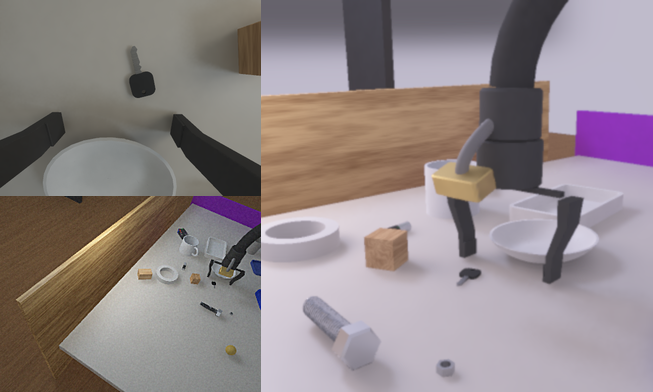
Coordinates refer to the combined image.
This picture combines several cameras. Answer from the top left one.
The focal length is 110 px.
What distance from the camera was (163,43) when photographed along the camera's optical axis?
0.090 meters

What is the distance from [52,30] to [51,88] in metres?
0.048

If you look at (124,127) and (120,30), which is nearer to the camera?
(120,30)

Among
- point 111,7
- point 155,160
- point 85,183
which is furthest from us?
point 85,183

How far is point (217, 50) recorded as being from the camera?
0.093m

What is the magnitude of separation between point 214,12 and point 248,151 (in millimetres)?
153

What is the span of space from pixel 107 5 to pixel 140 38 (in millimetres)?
34

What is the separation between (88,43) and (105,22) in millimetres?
21

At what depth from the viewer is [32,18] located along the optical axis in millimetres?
84

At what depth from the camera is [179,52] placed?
0.093 m

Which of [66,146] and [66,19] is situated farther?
[66,146]

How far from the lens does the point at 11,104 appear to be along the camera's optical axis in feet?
0.346

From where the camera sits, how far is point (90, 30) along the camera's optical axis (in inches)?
3.42

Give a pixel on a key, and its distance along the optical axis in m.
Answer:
[140, 78], 0.095 m

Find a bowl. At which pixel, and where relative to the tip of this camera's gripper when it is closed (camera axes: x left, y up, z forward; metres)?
(108, 170), offset (0.013, -0.059, 0.018)

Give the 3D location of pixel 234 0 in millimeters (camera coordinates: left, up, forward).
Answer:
(-78, 74, 82)

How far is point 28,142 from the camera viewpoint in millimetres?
75

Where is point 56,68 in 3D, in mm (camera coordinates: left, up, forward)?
(65, 26, 95)

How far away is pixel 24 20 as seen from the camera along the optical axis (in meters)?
0.084
